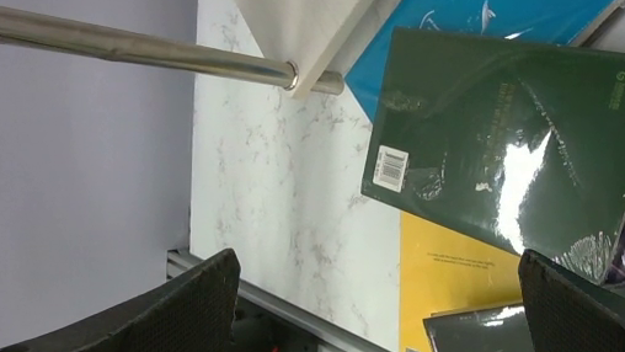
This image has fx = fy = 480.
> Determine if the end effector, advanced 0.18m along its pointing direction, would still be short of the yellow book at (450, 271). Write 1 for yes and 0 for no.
0
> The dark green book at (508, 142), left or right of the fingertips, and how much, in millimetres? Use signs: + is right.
+96
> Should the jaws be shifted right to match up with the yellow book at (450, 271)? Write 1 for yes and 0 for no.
1
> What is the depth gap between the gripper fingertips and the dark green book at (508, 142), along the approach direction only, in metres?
0.172
